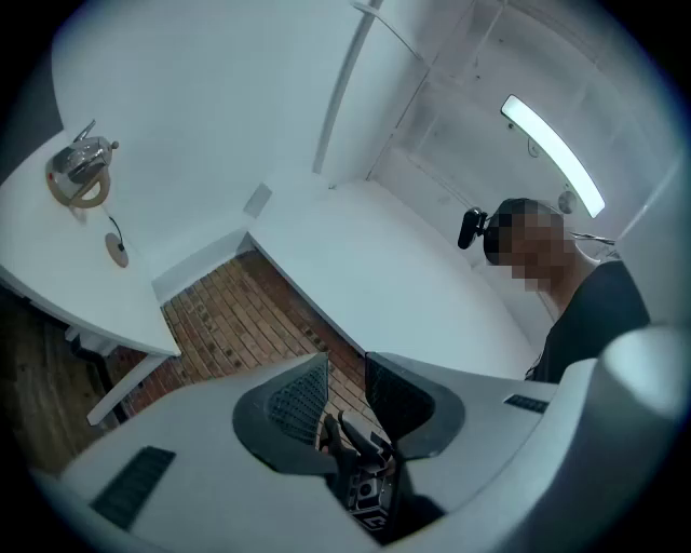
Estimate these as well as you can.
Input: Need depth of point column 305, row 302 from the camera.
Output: About 39 inches
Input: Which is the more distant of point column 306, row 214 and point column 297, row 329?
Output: Point column 306, row 214
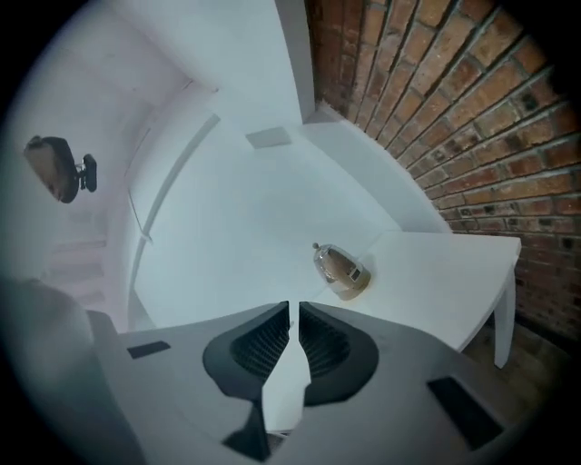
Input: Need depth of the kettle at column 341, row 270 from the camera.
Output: About 17 inches
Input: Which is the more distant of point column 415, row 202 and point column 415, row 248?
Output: Point column 415, row 202
